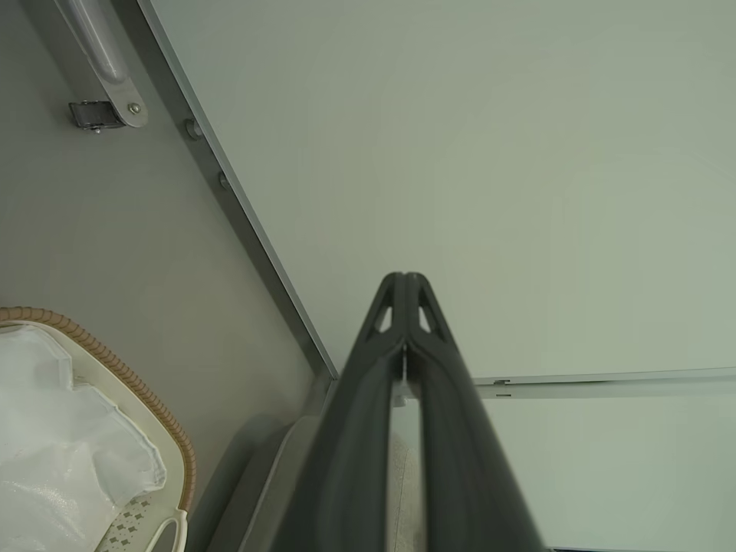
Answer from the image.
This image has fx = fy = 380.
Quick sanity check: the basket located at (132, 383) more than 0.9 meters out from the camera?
no
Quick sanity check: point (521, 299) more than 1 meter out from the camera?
no
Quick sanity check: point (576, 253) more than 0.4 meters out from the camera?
yes
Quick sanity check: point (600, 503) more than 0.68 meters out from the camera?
yes
